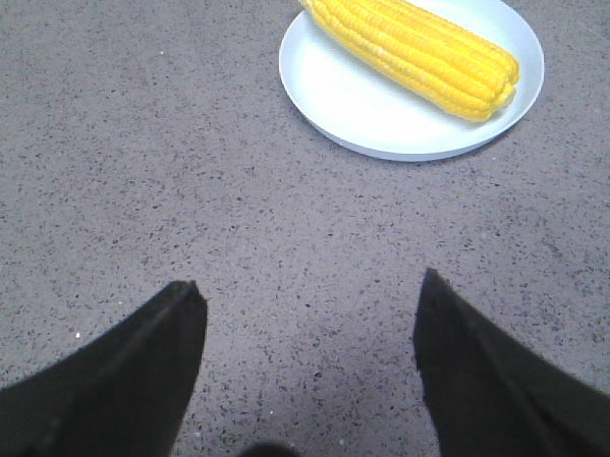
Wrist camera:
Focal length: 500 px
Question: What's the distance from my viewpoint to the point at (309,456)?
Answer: 23.9 cm

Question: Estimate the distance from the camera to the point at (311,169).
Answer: 32.4 cm

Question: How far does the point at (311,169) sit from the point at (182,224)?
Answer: 8.8 cm

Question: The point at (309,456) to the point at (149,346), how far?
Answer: 17.3 cm

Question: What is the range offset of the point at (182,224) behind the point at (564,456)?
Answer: 24.4 cm

